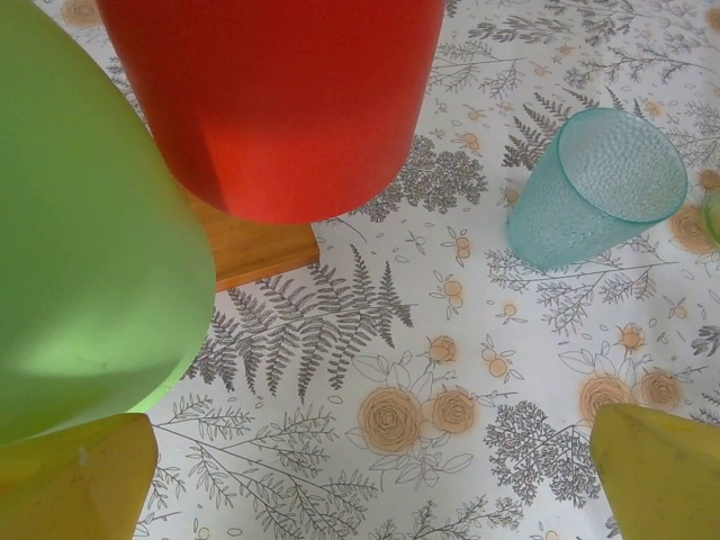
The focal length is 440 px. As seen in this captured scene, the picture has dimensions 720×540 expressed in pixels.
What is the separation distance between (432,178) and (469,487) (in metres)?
0.218

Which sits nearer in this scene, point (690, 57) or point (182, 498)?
point (182, 498)

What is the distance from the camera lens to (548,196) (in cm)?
25.2

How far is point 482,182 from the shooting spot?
34.5 centimetres

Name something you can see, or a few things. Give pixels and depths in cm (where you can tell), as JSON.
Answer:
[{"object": "green cup", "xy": [78, 224]}, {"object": "teal cup", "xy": [596, 186], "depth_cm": 29.5}]

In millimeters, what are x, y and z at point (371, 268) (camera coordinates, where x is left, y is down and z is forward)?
(-6, -2, 308)

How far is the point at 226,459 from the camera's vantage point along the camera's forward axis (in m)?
0.255

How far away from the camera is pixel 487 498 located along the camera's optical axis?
0.262 metres

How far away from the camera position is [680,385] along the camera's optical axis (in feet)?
0.986

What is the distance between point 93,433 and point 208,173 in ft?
0.213

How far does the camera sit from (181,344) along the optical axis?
117 mm

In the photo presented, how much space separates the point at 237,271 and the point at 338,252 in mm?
71

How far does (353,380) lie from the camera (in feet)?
0.916

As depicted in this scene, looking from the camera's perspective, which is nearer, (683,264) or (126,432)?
(126,432)

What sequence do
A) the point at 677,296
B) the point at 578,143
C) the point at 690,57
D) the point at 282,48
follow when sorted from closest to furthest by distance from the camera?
the point at 282,48 → the point at 578,143 → the point at 677,296 → the point at 690,57

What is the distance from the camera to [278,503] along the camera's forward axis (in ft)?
0.818

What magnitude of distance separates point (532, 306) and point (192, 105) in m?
0.275

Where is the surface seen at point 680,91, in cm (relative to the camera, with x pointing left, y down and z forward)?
(-29.6, -16.8, 40.6)
